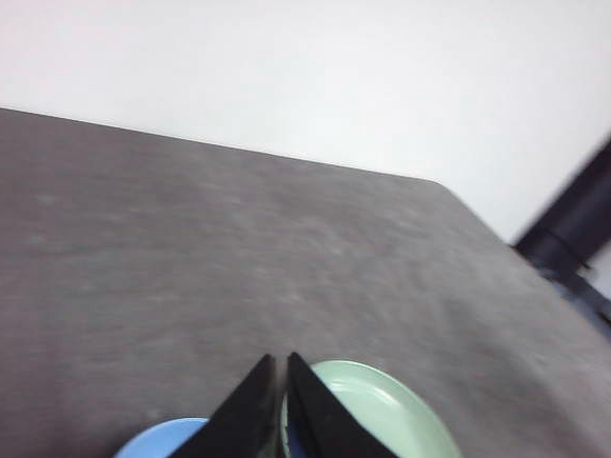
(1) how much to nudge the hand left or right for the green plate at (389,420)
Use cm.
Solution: 11.4 to the right
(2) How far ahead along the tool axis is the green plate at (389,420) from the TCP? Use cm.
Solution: 31.6
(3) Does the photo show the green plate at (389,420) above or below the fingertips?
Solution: below
